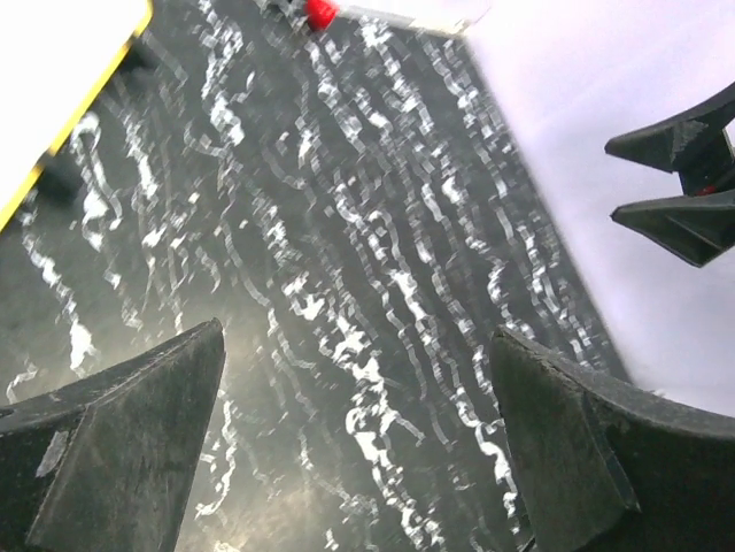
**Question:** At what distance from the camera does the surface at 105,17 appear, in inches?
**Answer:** Approximately 14.5 inches.

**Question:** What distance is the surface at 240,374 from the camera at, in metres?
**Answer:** Depth: 0.369 metres.

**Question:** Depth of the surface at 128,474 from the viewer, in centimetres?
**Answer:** Roughly 8.9 centimetres from the viewpoint.

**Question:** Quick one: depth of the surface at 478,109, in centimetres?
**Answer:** I'd say 75.8 centimetres.

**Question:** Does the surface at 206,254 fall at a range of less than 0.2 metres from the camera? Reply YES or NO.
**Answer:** NO.

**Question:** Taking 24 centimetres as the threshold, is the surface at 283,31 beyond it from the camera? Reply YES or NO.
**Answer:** YES.

